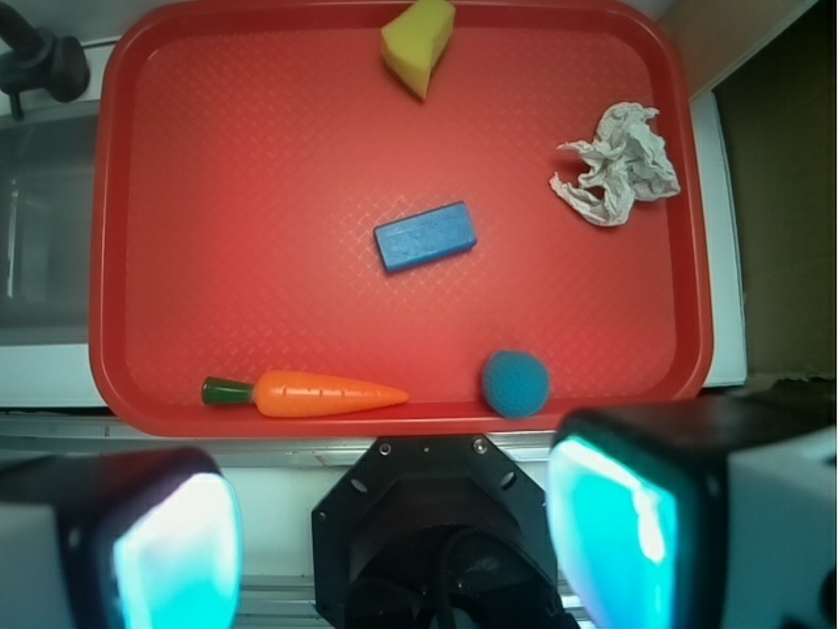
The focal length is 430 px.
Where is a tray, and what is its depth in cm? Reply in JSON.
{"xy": [262, 198], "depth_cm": 28.5}
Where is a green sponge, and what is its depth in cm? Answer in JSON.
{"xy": [419, 43], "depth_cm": 27.0}
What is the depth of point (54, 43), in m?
0.264
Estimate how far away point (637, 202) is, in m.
0.291
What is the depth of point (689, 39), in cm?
27.2
